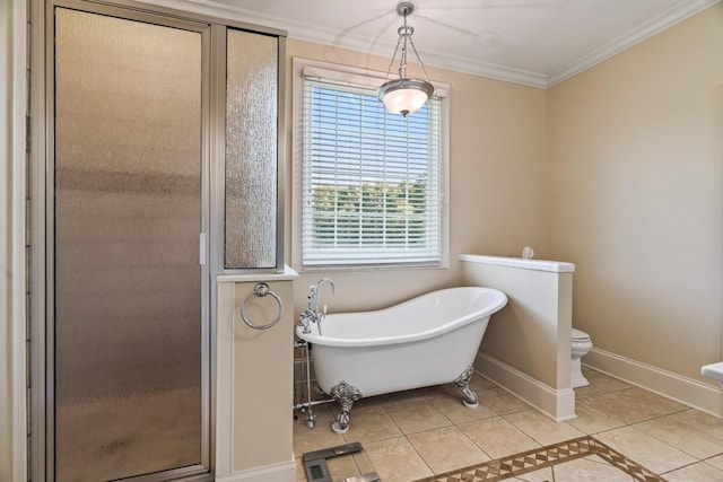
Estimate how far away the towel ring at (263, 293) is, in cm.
149.0
